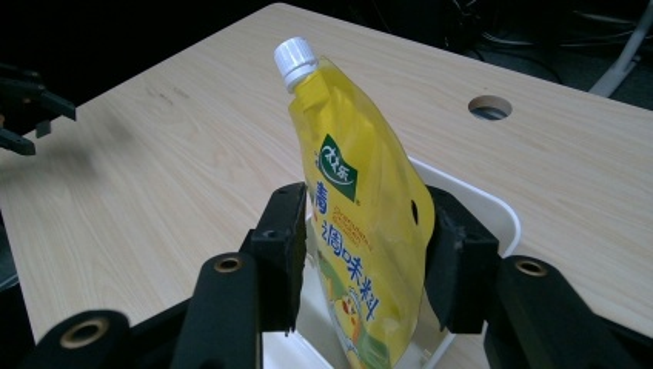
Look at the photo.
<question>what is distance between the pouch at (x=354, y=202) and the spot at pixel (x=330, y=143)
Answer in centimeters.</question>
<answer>1.6 centimeters</answer>
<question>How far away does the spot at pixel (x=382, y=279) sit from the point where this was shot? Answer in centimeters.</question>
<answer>8.7 centimeters</answer>
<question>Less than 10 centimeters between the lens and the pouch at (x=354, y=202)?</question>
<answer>yes</answer>
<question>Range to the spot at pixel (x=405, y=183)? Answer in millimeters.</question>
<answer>78 millimeters</answer>
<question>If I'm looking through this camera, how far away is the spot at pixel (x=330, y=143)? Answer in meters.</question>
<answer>0.083 meters</answer>
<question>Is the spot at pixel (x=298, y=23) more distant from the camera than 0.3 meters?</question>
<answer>yes</answer>
